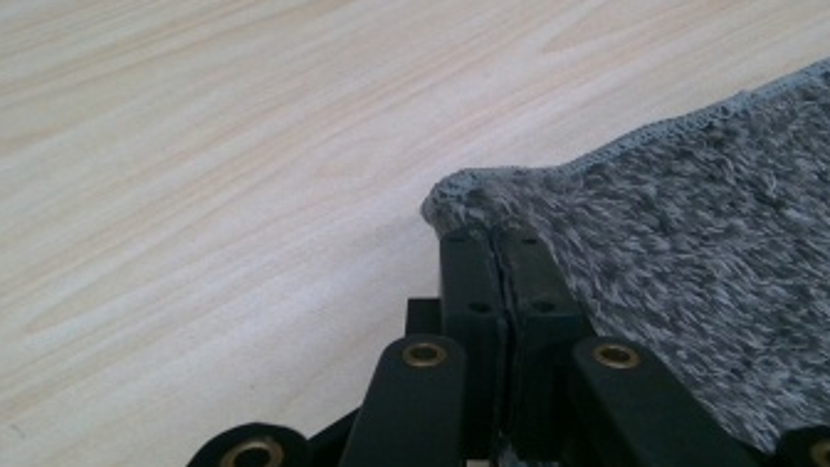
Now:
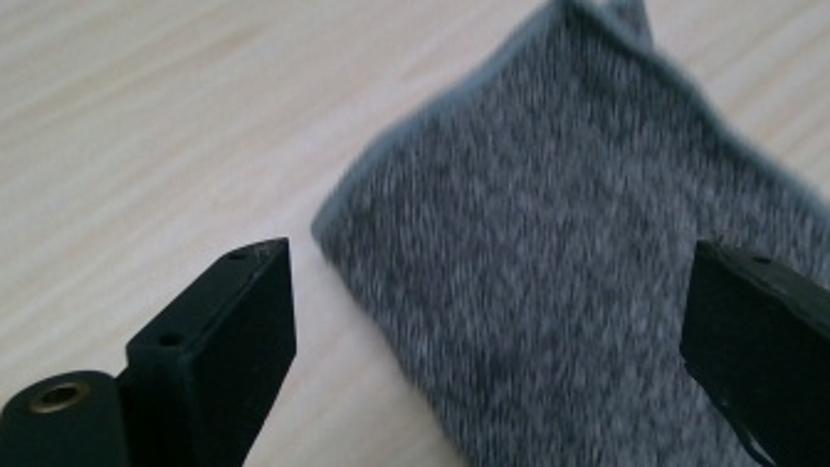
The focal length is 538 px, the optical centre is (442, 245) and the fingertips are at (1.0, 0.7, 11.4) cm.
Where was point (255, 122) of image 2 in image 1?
[370, 83]
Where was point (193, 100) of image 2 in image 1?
[298, 53]
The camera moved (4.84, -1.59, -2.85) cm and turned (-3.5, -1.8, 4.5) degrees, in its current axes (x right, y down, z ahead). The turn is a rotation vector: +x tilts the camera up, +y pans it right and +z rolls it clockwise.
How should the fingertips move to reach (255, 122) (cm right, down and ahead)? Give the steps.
In image 1: (370, 83)
Lens distortion: small
Without the rotation = (370, 83) rotated by (3.5, 1.8, -4.5) degrees = (372, 53)
Parallax in x = 372 - 255 = 117 px
Pixels from centre = 372 - 442 = -70 px
Depth = (focal length * move right - pixels from centre * move ahead) / parallax = (538 * 4.84 - (-70) * (-2.85)) / 117 = (2603.92 - 199.5) / 117 = 2404.42 / 117 = 20.6 cm
Right of the camera = (x - centre x) * depth / focal length = (255 - 442) * 20.6 / 538 = -7.2 cm
Down from the camera = (y - centre y) * depth / focal length = (122 - 245) * 20.6 / 538 = -4.7 cm
From the fingertips = (right, down, depth) - fingertips = (-7.2, -4.7, 20.6) - (1.0, 0.7, 11.4) = (-8.2, -5.4, 9.2) cm
Would the fingertips close on that exact spot? no
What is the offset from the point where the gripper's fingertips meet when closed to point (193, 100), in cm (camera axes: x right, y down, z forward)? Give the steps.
In image 1: (298, 53)
Lens distortion: small
Without the rotation = (298, 53) rotated by (3.5, 1.8, -4.5) degrees = (297, 28)
Parallax in x = 297 - 193 = 104 px
Pixels from centre = 297 - 442 = -145 px
Depth = (focal length * move right - pixels from centre * move ahead) / parallax = (538 * 4.84 - (-145) * (-2.85)) / 104 = (2603.92 - 413.25) / 104 = 2190.67 / 104 = 21.1 cm
Right of the camera = (x - centre x) * depth / focal length = (193 - 442) * 21.1 / 538 = -9.8 cm
Down from the camera = (y - centre y) * depth / focal length = (100 - 245) * 21.1 / 538 = -5.7 cm
From the fingertips = (right, down, depth) - fingertips = (-9.8, -5.7, 21.1) - (1.0, 0.7, 11.4) = (-10.8, -6.4, 9.7) cm
Would the fingertips close on that exact spot? no
